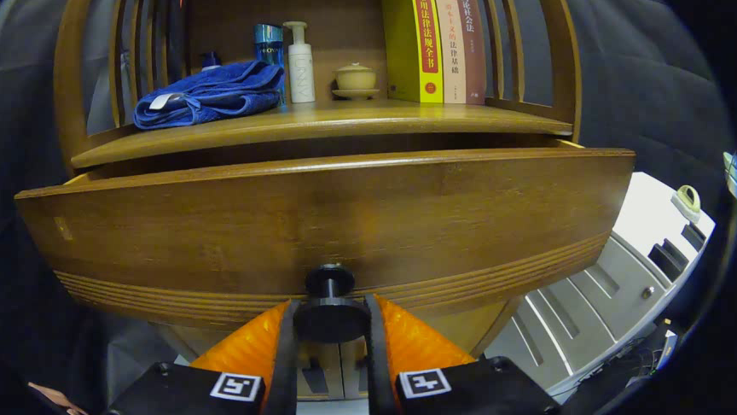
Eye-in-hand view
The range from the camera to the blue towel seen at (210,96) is 24.3cm.
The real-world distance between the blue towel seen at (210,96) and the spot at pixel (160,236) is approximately 19.5cm.
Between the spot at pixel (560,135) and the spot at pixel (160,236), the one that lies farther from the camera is the spot at pixel (560,135).
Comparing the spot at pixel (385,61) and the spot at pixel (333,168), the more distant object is the spot at pixel (385,61).
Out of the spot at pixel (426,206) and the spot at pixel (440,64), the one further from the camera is the spot at pixel (440,64).
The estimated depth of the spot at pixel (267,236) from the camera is 15.5cm.
